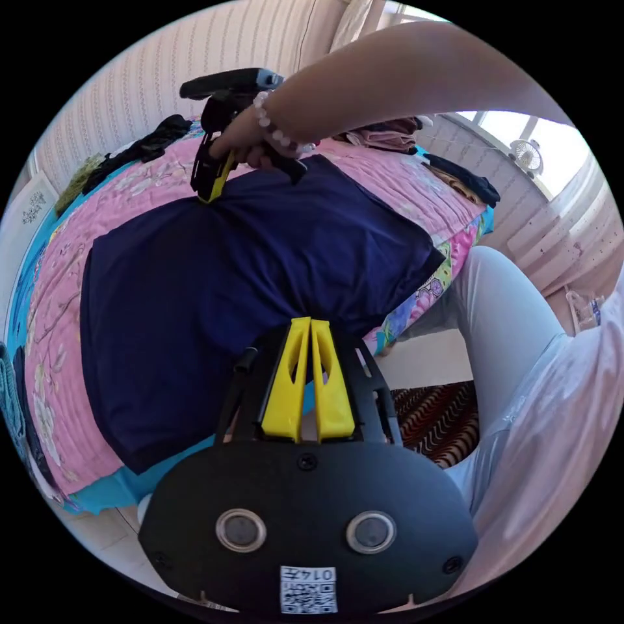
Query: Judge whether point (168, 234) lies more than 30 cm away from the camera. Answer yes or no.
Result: No.
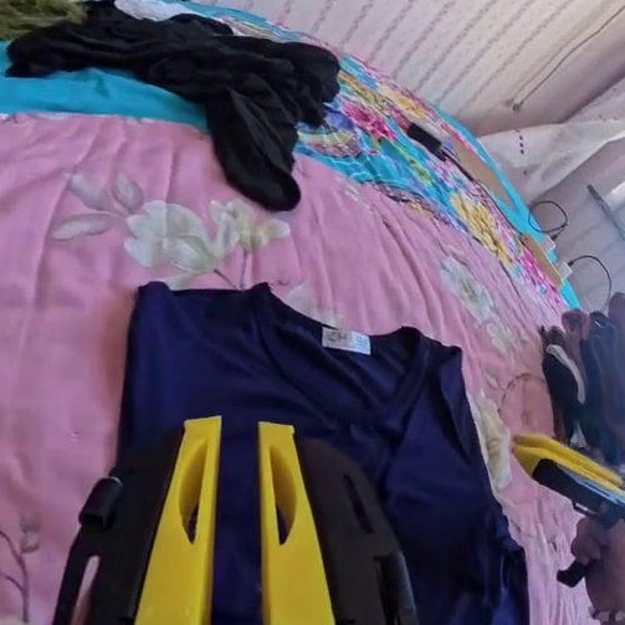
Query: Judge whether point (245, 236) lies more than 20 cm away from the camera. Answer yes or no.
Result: Yes.
